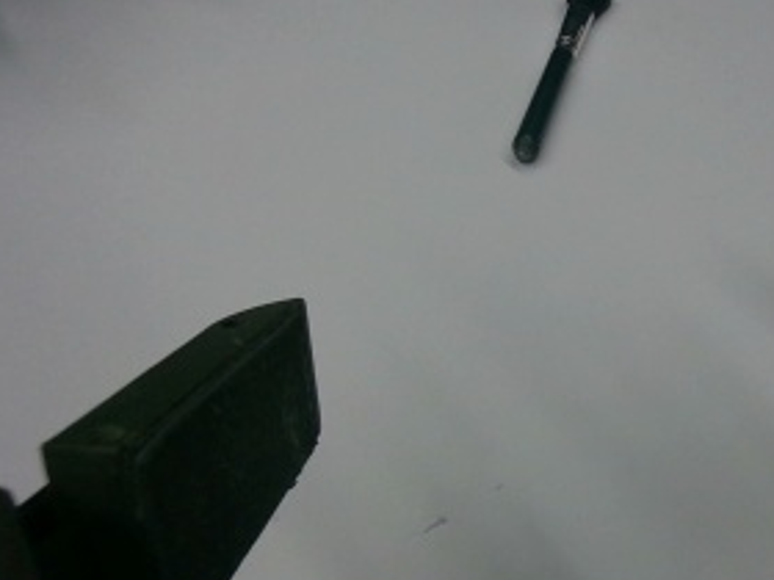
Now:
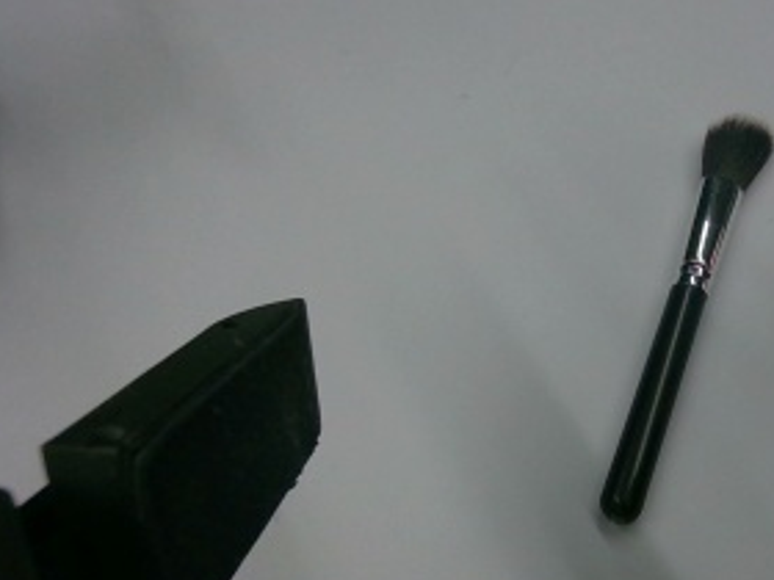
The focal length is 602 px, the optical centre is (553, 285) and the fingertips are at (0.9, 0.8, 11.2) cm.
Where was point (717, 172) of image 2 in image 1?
out of view
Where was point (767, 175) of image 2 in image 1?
[610, 12]
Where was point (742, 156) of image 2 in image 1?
out of view
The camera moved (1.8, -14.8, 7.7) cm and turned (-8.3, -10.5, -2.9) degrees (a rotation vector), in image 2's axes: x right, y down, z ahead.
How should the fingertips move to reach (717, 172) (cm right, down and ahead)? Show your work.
Same point in image 1: out of view, so can't triangulate
Depth ≈ 21.3 cm
Right of the camera = (x - centre x) × depth / focal length = (717 - 553) × 21.3 / 602 = 5.8 cm
Down from the camera = (y - centre y) × depth / focal length = (172 - 285) × 21.3 / 602 = -4.0 cm
Offset = (right, down, depth) - fingertips = (5.8, -4.0, 21.3) - (0.9, 0.8, 11.2) = (4.9, -4.8, 10.1) cm
Is that point where the fingertips would close? no
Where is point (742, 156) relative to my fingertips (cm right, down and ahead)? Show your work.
Same point in image 1: out of view, so can't triangulate
Depth ≈ 21.4 cm
Right of the camera = (x - centre x) × depth / focal length = (742 - 553) × 21.4 / 602 = 6.7 cm
Down from the camera = (y - centre y) × depth / focal length = (156 - 285) × 21.4 / 602 = -4.6 cm
Offset = (right, down, depth) - fingertips = (6.7, -4.6, 21.4) - (0.9, 0.8, 11.2) = (5.8, -5.4, 10.2) cm
Is that point where the fingertips would close? no
